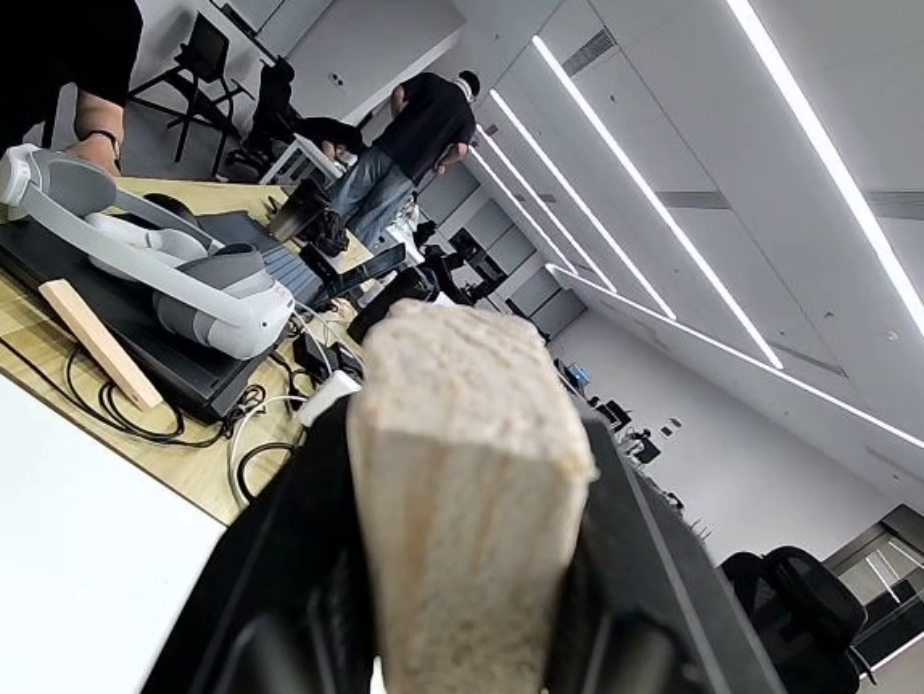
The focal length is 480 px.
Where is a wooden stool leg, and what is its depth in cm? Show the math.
Location: (454, 408)
Endpoints: (363, 528), (577, 528)
Size in pixels = 577 - 363 = 214 px
Real size ≈ 2.6 cm
Distance = focal length · real size / size in pixels = 480 · 2.6 / 214 = 5.8 cm
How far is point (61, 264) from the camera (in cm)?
46.1
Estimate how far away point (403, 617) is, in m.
0.063
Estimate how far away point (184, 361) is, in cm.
50.1
